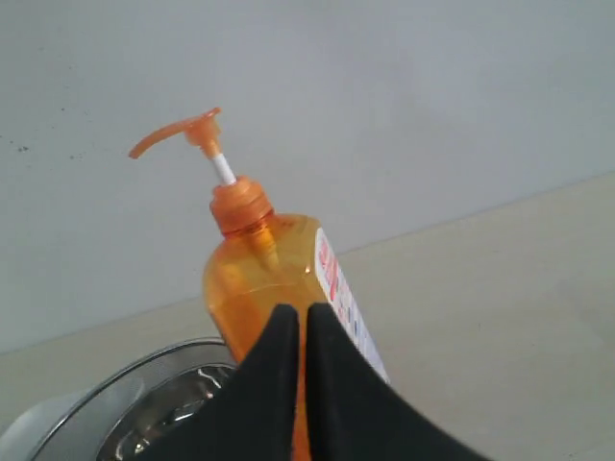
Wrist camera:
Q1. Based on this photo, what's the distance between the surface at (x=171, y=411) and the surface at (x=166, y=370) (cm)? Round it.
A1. ~6 centimeters

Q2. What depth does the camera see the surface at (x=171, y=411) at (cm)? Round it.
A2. 43 centimeters, roughly.

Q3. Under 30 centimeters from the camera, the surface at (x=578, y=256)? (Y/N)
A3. N

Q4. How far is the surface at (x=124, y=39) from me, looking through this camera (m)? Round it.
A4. Its depth is about 0.61 meters.

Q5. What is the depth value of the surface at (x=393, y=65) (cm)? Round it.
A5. Depth: 60 centimeters.

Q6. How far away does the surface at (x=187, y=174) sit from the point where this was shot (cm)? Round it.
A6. Approximately 69 centimeters.

